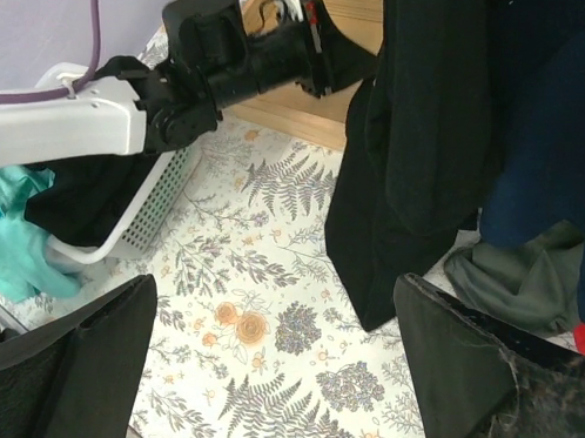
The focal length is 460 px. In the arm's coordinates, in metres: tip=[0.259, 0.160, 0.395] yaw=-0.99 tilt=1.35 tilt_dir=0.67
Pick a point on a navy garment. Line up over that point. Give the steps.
Navy garment: at (570, 32)
Spot straight below the gripper: (409, 397)
Offset right in the image ≈ 0.122 m
Offset up in the image ≈ 0.116 m
Image right, in the arm's axes = (cos(yaw), sin(yaw)) = (cos(-0.99), sin(-0.99)) = (0.549, -0.836)
Image up, in the arm's axes = (-sin(yaw), cos(yaw)) = (0.836, 0.549)
Move = offset right × image right + offset up × image up = 0.122 × (0.549, -0.836) + 0.116 × (0.836, 0.549) = (0.164, -0.038) m
Target = tip + move = (0.259, 0.160) + (0.164, -0.038) = (0.423, 0.122) m
Length of the move = √(0.164² + (-0.038)²) = 0.168 m
Lined up to begin with (within 0.02 m)? 0.168 ≥ 0.02, so no
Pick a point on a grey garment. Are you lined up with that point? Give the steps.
Grey garment: at (523, 284)
Spot straight below the gripper: (409, 397)
Offset right in the image ≈ 0.126 m
Offset up in the image ≈ 0.097 m
Image right, in the arm's axes = (cos(yaw), sin(yaw)) = (cos(-0.99), sin(-0.99)) = (0.549, -0.836)
Image up, in the arm's axes = (-sin(yaw), cos(yaw)) = (0.836, 0.549)
Move = offset right × image right + offset up × image up = 0.126 × (0.549, -0.836) + 0.097 × (0.836, 0.549) = (0.150, -0.052) m
Target = tip + move = (0.259, 0.160) + (0.150, -0.052) = (0.409, 0.108) m
Length of the move = √(0.150² + (-0.052)²) = 0.159 m
Lined up (within 0.02 m)? 0.159 ≥ 0.02, so no
